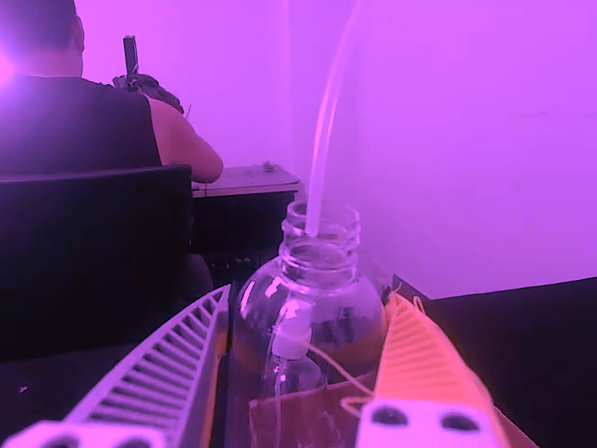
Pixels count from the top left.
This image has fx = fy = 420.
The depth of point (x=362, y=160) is 152 centimeters.
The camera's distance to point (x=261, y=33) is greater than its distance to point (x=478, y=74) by 84 centimeters.
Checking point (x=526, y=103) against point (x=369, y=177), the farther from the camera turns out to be point (x=369, y=177).
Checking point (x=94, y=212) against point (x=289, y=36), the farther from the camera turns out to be point (x=289, y=36).
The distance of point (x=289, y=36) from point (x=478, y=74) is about 106 centimeters.
